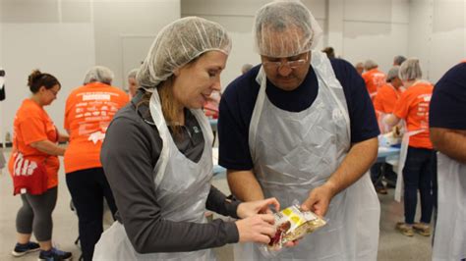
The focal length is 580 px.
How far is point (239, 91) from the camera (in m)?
1.950
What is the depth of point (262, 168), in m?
1.984
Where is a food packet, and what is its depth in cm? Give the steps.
Location: (291, 228)
Endpoints: (261, 250), (313, 213)
Size in the image = sqrt((313 - 261)^2 + (250 - 213)^2) = 64 px
Real size ≈ 18.8 cm
Distance from the camera = focal length * real size / size in the image = 580 * 18.8 / 64 = 170.4 cm
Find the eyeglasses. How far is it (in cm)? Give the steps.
Location: (286, 63)
Endpoints: (263, 66), (307, 61)
Size in the image = sqrt((307 - 263)^2 + (66 - 61)^2) = 44 px
Real size ≈ 13.6 cm
Distance from the camera = focal length * real size / size in the image = 580 * 13.6 / 44 = 179.3 cm
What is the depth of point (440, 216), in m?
2.241
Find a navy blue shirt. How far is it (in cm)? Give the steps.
Location: (289, 102)
Endpoints: (218, 124), (368, 94)
Size in the image = sqrt((368 - 218)^2 + (124 - 94)^2) = 153 px
Real size ≈ 50.7 cm
Distance from the camera = focal length * real size / size in the image = 580 * 50.7 / 153 = 192.2 cm
